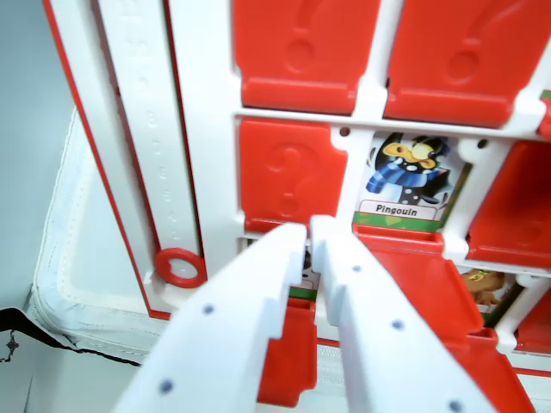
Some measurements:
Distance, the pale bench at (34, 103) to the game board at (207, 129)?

11.6 cm.

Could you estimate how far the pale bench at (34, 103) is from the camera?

13.8 cm.

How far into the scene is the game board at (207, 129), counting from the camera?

7.6 cm.

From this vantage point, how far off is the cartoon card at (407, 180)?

8.4 cm.

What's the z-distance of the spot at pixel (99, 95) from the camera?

7.5 cm.

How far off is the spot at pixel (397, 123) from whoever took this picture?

6.7 cm.

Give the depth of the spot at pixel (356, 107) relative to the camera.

6.6 cm.

